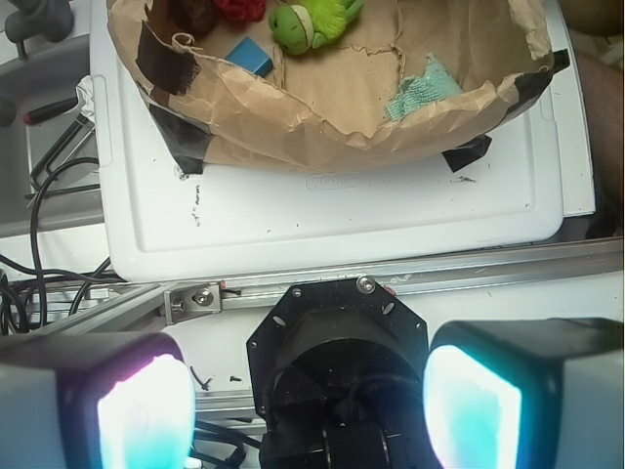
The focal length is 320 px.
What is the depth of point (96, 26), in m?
0.314
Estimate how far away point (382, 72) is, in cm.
28.0
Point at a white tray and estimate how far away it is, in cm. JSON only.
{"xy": [229, 220], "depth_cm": 30.9}
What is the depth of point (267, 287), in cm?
31.0
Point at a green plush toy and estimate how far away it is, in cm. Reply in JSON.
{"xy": [313, 23], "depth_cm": 25.2}
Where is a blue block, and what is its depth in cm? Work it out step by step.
Position in the image: (248, 56)
Endpoints: (236, 47), (266, 74)
Span in pixels = √((266 - 236)² + (74 - 47)²) = 40 px
Physical span ≈ 3.4 cm
Depth = focal length × physical span / span in pixels = 320 × 3.4 / 40 = 27.2 cm
